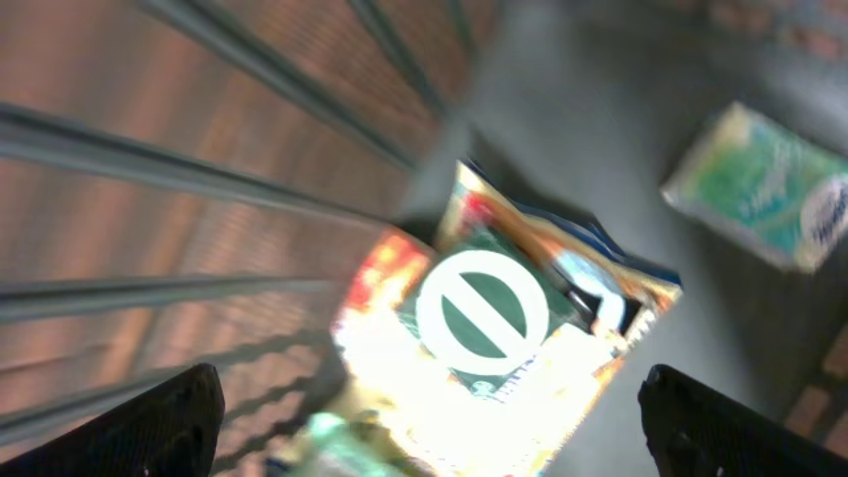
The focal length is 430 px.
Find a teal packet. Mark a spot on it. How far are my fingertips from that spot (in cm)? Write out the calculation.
Where the fingertips would meet: at (422, 391), depth ≈ 9.5 cm
Teal packet: at (758, 183), depth ≈ 20.3 cm
Ahead = object depth - fingertip depth = 20.3 - 9.5 = 10.8 cm
Right of the fingertips ≈ 15.9 cm
Down from the fingertips ≈ -6.0 cm
Distance = sqrt(ahead^2 + right^2 + down^2) = sqrt(10.8^2 + 15.9^2 + (-6.0)^2) = 20.1 cm
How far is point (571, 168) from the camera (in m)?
0.249
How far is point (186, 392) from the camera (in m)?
0.084
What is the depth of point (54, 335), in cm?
10.1
